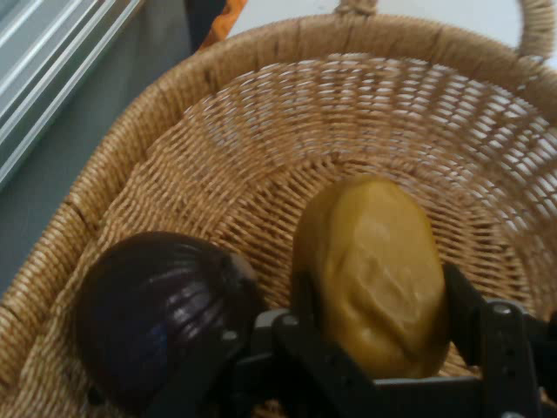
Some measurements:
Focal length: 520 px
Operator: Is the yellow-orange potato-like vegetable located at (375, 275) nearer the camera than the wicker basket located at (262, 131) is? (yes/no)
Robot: Yes.
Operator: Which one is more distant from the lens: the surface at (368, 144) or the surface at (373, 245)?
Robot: The surface at (368, 144) is deeper.
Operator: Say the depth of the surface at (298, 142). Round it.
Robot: Roughly 13 inches.
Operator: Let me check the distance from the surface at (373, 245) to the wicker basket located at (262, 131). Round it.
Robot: roughly 7 inches
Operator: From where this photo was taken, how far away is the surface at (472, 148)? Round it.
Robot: I'd estimate 12 inches.
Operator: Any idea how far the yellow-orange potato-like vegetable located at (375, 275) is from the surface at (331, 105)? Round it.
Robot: Looks like 8 inches.
